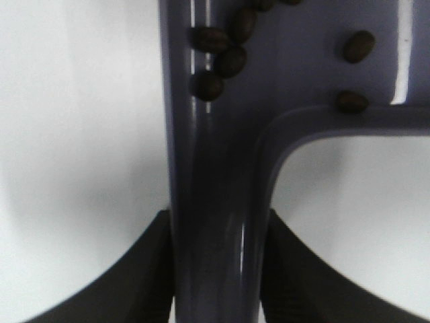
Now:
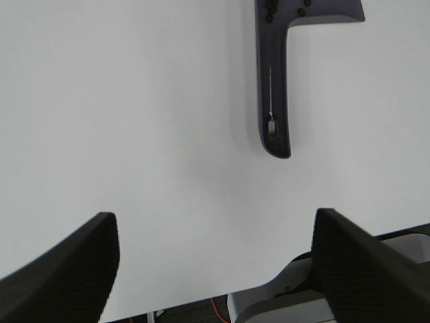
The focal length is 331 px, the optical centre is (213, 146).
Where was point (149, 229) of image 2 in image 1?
out of view
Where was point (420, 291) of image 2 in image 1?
on the gripper
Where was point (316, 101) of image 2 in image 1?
out of view
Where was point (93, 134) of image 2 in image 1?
out of view
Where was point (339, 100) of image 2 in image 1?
out of view
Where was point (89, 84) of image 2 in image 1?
out of view
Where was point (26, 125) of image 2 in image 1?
out of view
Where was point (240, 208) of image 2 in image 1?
out of view
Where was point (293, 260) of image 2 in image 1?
out of view
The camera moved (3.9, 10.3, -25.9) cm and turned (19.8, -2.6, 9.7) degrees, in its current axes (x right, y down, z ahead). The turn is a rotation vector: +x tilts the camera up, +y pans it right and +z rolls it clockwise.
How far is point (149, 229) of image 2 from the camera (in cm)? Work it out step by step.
Same point in image 1: out of view, so can't triangulate
Depth by eye ≈ 38.7 cm
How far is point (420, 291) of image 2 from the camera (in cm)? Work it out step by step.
Same point in image 1: it moves with the camera, so can't triangulate
Depth by eye ≈ 6.9 cm
